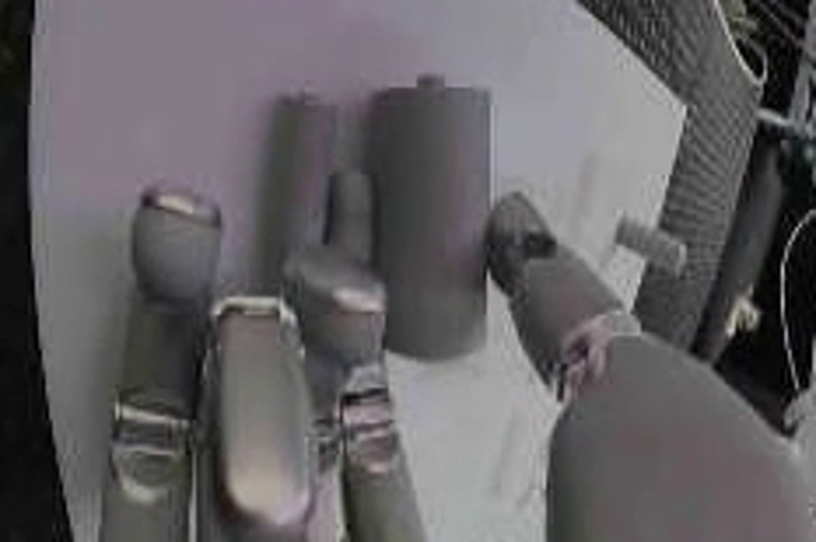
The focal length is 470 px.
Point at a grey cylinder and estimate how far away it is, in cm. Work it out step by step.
Position in the image: (429, 141)
Edges: (376, 218), (485, 218)
Span in pixels = 485 − 376 = 109 px
True span ≈ 3.0 cm
Depth = focal length × true span / span in pixels = 470 × 3.0 / 109 = 12.9 cm
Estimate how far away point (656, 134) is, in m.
0.293
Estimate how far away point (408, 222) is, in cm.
12.7
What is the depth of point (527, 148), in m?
0.190
